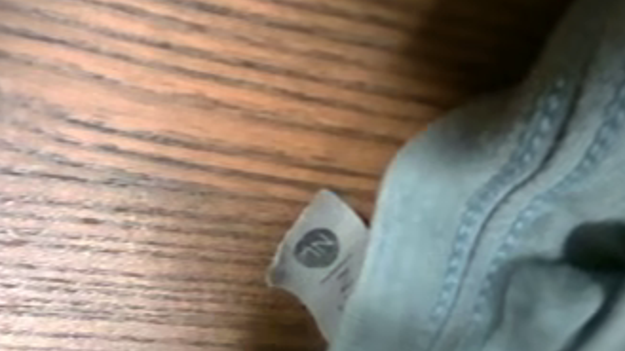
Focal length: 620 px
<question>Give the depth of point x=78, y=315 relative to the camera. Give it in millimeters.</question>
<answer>The depth is 96 millimeters.</answer>
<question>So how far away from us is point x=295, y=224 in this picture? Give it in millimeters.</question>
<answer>Approximately 89 millimeters.</answer>
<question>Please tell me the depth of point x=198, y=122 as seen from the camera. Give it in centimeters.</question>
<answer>Maybe 8.3 centimeters.</answer>
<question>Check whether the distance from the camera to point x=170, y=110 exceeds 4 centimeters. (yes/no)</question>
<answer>yes</answer>
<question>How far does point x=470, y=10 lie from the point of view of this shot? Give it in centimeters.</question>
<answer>The camera is 7.7 centimeters from point x=470, y=10.</answer>
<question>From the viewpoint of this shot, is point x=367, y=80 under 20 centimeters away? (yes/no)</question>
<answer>yes</answer>
